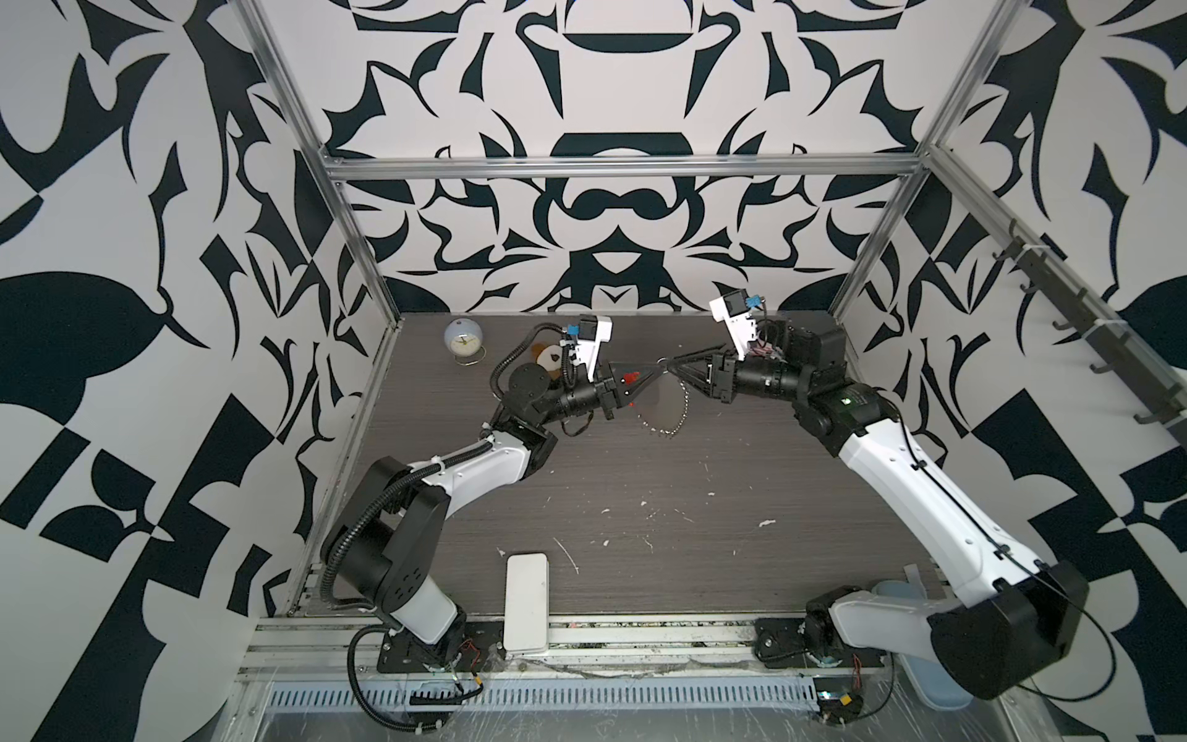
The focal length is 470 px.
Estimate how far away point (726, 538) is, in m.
0.871
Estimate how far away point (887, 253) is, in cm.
108.9
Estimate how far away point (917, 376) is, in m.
0.977
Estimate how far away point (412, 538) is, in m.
0.451
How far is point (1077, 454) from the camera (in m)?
0.666
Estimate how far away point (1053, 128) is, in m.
0.711
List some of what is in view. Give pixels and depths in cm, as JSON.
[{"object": "white rectangular box", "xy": [527, 575], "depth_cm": 78.0}]
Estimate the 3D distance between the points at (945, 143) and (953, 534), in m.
0.827
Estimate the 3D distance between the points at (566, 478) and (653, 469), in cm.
18.0
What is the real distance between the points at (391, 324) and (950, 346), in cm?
129.1
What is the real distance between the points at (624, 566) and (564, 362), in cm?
42.1
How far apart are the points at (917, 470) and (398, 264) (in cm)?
112.3
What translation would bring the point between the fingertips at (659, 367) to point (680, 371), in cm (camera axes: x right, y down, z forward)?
2.5, 0.6, -3.2
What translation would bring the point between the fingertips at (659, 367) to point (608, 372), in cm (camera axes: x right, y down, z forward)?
-7.9, 0.7, -4.1
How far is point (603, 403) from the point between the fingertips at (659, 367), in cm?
10.9
